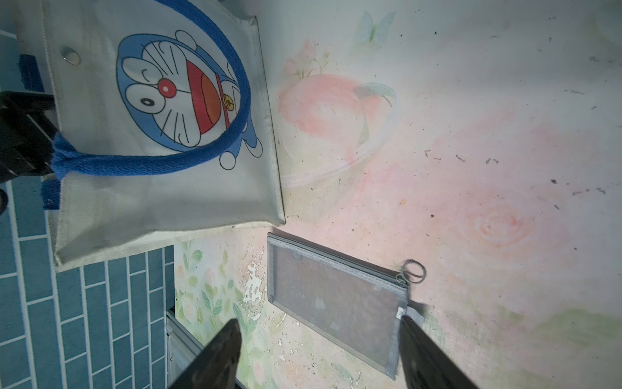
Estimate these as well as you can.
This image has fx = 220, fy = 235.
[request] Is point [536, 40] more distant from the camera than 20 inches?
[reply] No
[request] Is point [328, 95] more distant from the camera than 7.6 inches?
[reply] Yes
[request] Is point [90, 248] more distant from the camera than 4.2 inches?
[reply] Yes
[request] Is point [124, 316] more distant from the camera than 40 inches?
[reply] No
